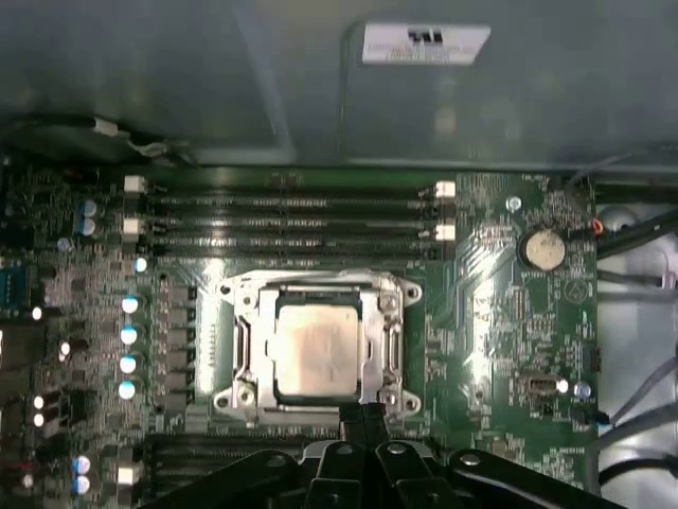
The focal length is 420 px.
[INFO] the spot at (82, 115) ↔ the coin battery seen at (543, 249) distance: 0.214 meters
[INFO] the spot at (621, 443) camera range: 0.224 meters
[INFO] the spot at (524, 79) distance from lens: 0.122 meters
